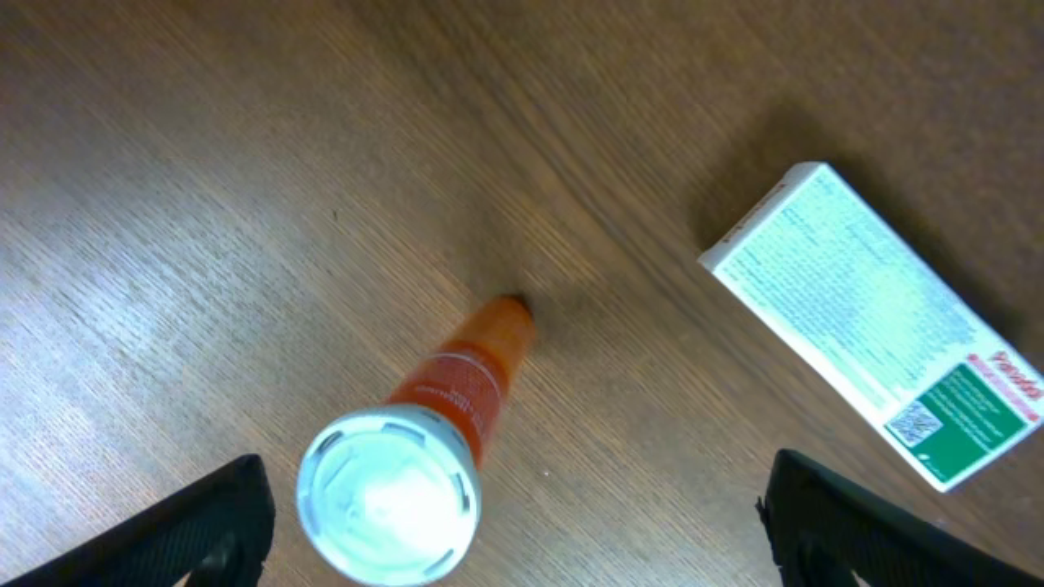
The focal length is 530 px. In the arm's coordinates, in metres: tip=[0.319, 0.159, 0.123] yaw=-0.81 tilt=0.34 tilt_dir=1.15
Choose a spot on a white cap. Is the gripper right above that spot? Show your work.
White cap: at (389, 491)
Spot straight below the gripper: (563, 329)
Offset right in the image ≈ -0.023 m
Offset up in the image ≈ -0.001 m
Image right, in the arm's axes = (cos(yaw), sin(yaw)) = (cos(-0.81), sin(-0.81)) = (0.689, -0.724)
Image up, in the arm's axes = (-sin(yaw), cos(yaw)) = (0.724, 0.689)
Move = offset right * image right + offset up * image up = -0.023 * (0.689, -0.724) + (-0.001) * (0.724, 0.689) = (-0.017, 0.016) m
New position = tip + move = (0.319, 0.159) + (-0.017, 0.016) = (0.302, 0.175) m
Length of the move = sqrt((-0.017)^2 + 0.016^2) = 0.023 m
Lined up (within 0.02 m)? 0.023 >= 0.02, so no
